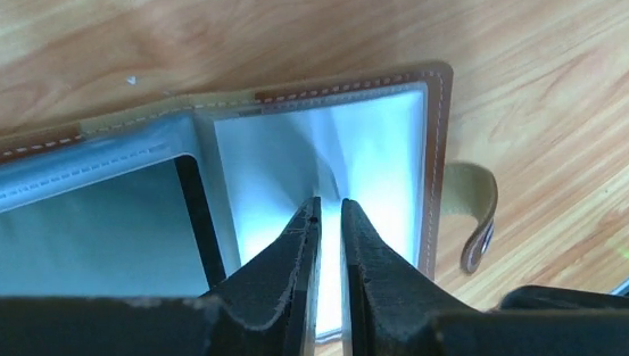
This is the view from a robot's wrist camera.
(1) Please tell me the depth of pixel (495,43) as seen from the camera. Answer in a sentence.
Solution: The camera sees pixel (495,43) at a depth of 167 millimetres.
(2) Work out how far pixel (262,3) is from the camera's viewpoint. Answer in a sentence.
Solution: Seen from the camera, pixel (262,3) lies at a depth of 126 millimetres.
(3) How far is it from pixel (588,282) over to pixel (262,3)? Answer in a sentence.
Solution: Taking depth into account, pixel (588,282) and pixel (262,3) are 265 millimetres apart.
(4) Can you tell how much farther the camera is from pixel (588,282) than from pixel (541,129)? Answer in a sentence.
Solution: The difference in camera distance, pixel (588,282) minus pixel (541,129), is 89 millimetres.
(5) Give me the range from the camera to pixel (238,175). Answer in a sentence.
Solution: The estimated depth of pixel (238,175) from the camera is 142 millimetres.
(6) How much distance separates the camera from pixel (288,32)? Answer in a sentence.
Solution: The scene depth at pixel (288,32) is 133 millimetres.
